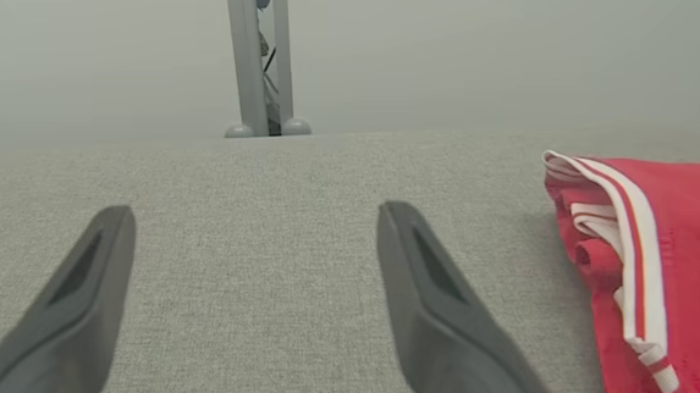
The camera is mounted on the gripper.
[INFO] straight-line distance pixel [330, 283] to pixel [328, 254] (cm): 2.5
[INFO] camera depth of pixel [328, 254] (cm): 35.6
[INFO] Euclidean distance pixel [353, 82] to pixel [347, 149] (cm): 32.6
